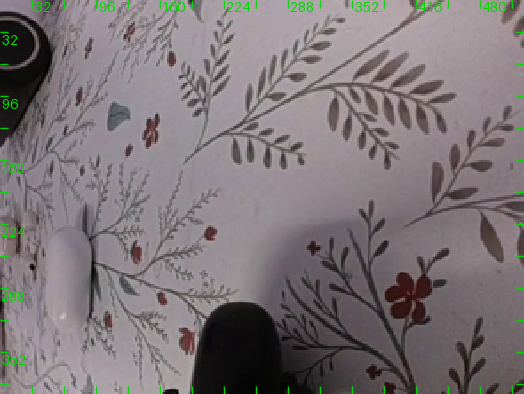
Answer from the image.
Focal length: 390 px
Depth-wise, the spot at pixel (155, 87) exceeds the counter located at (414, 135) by 0.092 m.
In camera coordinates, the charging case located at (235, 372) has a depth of 0.082 m.
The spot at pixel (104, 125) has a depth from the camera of 0.228 m.
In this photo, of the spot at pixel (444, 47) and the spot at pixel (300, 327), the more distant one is the spot at pixel (300, 327).
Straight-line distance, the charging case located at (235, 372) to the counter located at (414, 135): 0.072 m.
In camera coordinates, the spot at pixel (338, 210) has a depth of 0.111 m.
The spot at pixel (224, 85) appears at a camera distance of 0.150 m.
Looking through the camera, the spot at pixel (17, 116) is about 0.395 m away.
